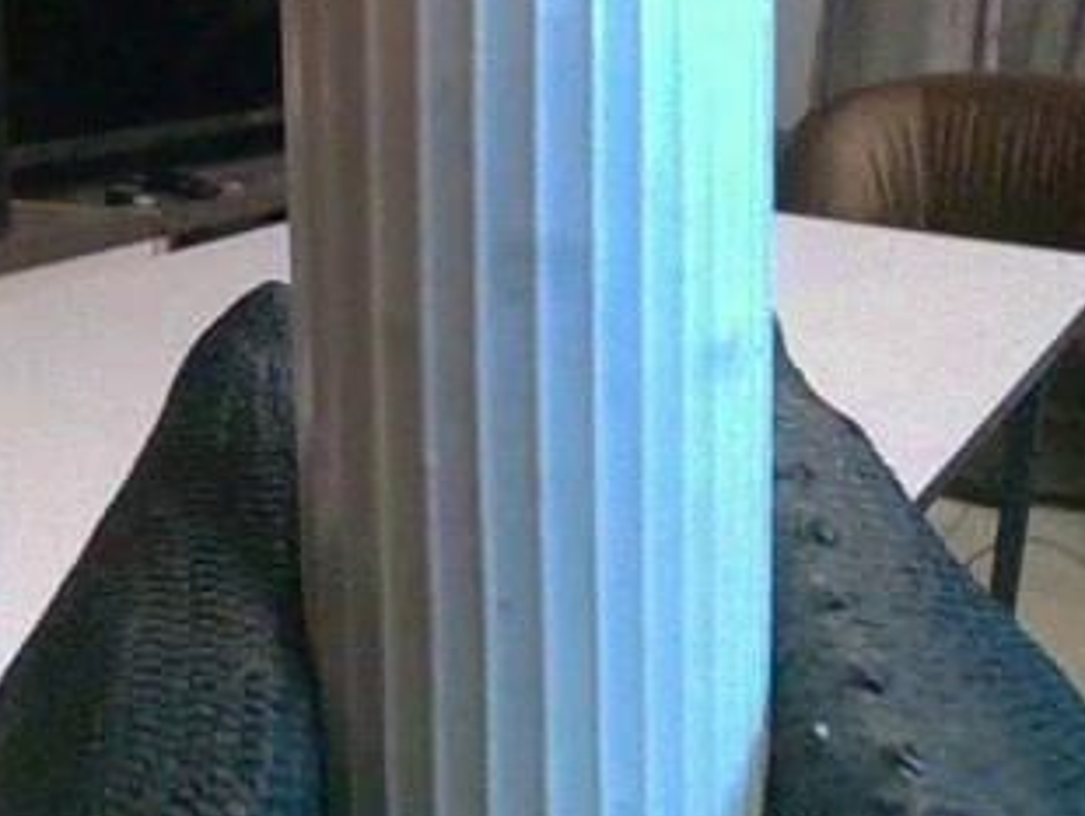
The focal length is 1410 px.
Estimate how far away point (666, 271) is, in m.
0.060
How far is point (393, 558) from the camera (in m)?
0.061
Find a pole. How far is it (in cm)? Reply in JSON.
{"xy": [519, 117], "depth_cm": 5.8}
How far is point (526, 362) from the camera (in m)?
0.059
